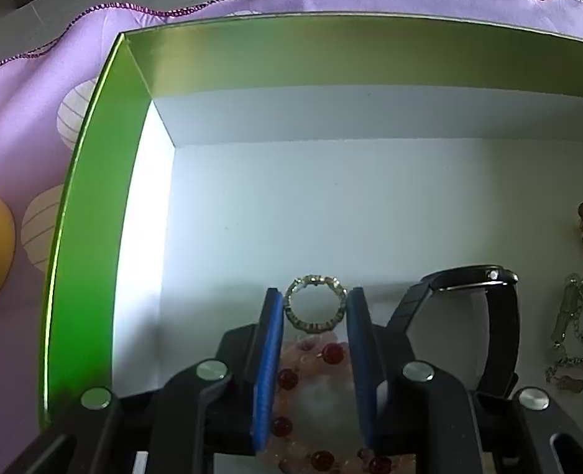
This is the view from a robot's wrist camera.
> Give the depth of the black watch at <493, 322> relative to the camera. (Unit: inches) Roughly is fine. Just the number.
5
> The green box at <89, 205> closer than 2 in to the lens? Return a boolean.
False
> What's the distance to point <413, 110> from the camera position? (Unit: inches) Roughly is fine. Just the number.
6
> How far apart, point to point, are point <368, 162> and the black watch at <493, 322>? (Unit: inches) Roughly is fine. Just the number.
3
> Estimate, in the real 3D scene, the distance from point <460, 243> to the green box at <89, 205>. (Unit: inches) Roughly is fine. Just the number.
6
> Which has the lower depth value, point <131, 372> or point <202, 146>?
point <131, 372>
